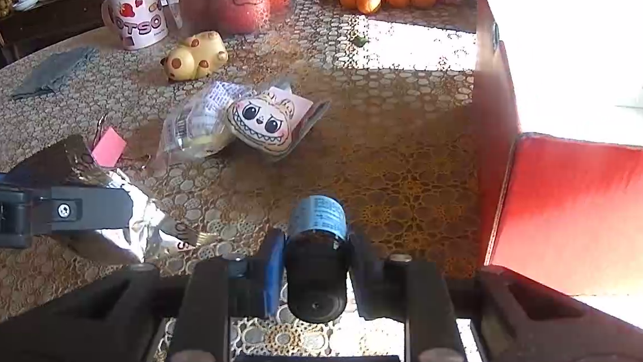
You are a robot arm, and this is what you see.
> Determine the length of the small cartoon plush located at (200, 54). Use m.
Around 0.072 m long.
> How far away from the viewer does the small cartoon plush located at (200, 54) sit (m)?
Looks like 0.453 m.
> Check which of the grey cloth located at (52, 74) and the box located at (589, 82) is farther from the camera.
I think the grey cloth.
